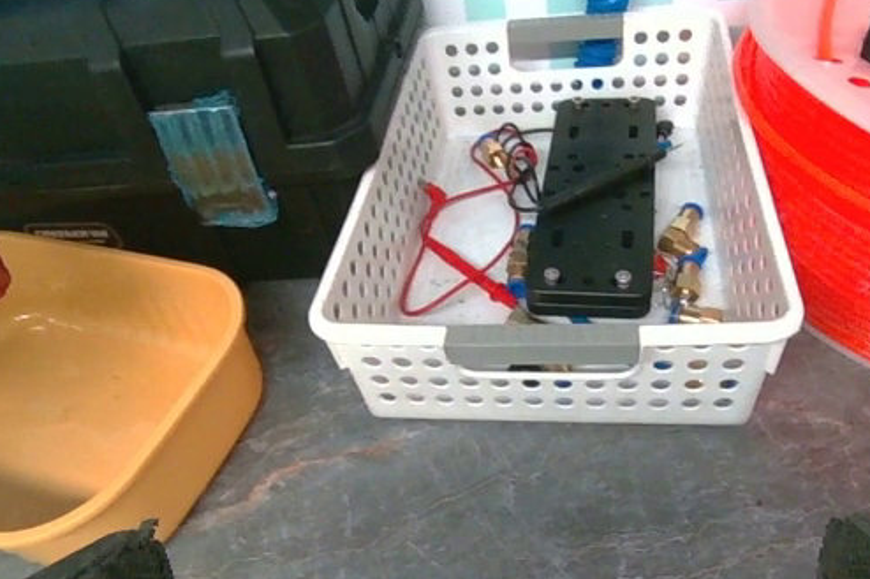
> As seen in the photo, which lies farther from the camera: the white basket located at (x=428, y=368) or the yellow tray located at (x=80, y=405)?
Given the white basket located at (x=428, y=368) and the yellow tray located at (x=80, y=405), the farther one from the lens is the yellow tray.
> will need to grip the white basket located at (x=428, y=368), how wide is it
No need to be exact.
From the image, the width of the white basket located at (x=428, y=368) is estimated at 20 centimetres.
